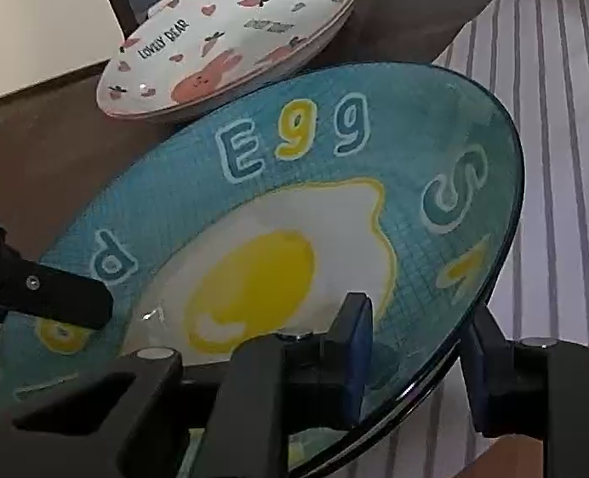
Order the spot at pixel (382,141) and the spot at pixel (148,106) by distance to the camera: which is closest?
The spot at pixel (382,141).
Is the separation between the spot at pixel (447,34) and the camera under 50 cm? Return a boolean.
True
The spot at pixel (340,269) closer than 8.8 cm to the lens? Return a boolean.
False
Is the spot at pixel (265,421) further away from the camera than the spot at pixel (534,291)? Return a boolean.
False
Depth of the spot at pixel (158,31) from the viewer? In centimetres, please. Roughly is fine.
~46 cm.
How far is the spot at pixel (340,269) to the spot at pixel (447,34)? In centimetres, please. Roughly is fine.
~21 cm.
